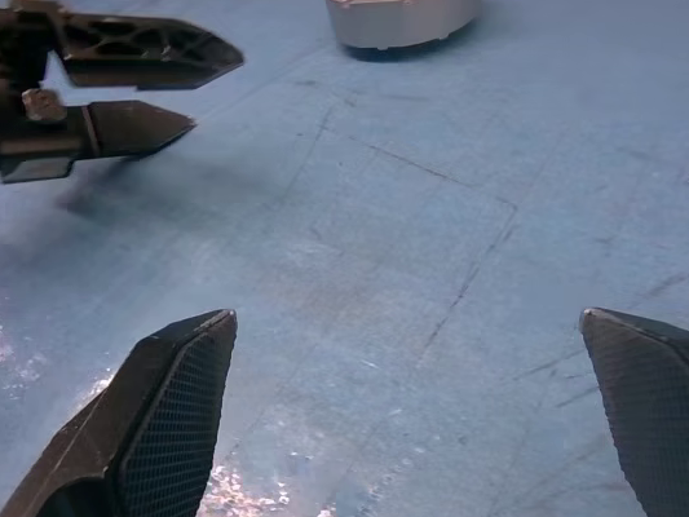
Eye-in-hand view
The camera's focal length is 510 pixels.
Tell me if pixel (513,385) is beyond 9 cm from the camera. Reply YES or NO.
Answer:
YES
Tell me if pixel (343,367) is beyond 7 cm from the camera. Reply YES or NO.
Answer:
YES
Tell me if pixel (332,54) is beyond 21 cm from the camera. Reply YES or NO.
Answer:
YES
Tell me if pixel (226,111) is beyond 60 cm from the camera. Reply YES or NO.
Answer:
NO
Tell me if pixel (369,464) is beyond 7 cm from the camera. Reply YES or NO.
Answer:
YES
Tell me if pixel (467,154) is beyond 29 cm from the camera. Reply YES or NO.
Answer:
NO
